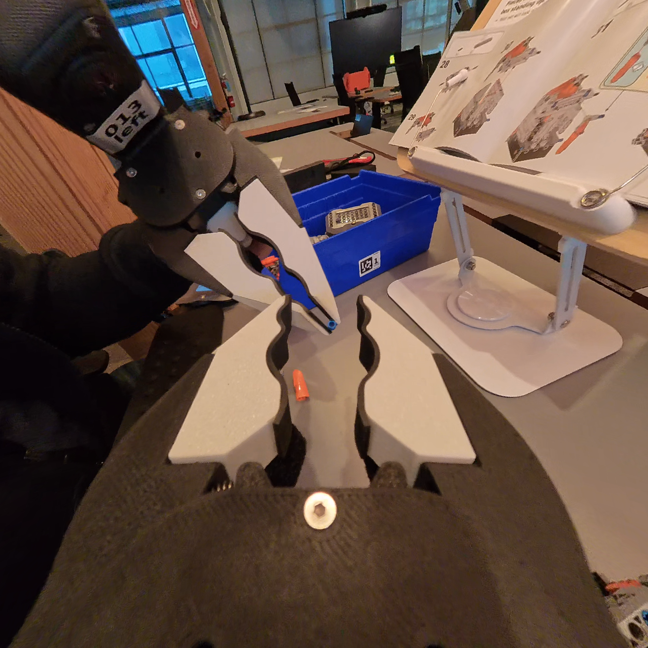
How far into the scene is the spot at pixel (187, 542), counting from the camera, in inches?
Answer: 1.8 inches.
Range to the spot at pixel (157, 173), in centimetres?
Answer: 16.1 centimetres.
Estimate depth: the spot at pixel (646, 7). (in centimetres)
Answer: 16.6 centimetres.
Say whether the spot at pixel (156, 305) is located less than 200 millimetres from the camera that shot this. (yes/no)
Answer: No.
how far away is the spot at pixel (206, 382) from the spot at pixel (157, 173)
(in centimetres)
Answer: 14.8 centimetres.
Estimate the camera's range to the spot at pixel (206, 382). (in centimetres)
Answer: 8.1 centimetres.
